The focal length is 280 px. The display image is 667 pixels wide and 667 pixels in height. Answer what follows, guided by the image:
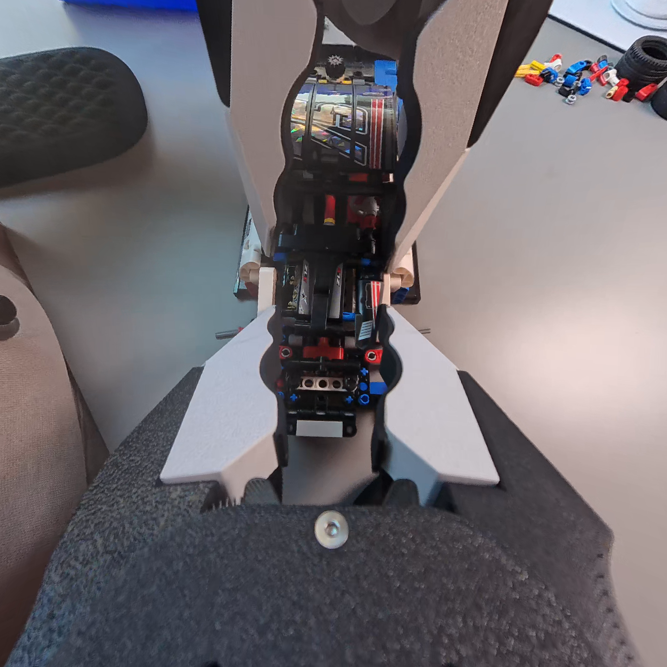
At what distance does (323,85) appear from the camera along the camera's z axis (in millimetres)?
159

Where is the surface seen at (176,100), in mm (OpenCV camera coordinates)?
(-145, -214, 258)

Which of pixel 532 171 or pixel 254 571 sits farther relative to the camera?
pixel 532 171

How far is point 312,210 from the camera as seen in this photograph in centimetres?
15.7

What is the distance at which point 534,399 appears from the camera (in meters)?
0.178

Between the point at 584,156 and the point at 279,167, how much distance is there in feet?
0.945

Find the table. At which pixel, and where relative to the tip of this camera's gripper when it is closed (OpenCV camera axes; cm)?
(541, 288), offset (15.1, -1.8, 5.0)

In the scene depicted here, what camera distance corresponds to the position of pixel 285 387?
15.2cm

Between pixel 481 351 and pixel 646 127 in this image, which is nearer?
pixel 481 351

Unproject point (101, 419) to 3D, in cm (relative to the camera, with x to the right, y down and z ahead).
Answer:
(-14.2, 5.3, 17.1)

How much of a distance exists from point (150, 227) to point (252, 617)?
250 mm

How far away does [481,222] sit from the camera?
0.725 feet

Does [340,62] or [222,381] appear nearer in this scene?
[222,381]

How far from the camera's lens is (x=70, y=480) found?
14.2 cm

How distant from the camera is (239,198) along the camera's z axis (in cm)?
22.5

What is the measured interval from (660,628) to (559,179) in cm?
29.5

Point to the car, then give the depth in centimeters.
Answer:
(326, 288), 14.7 centimeters

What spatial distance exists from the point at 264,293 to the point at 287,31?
3.91 inches

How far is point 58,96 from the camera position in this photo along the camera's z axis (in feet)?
0.750
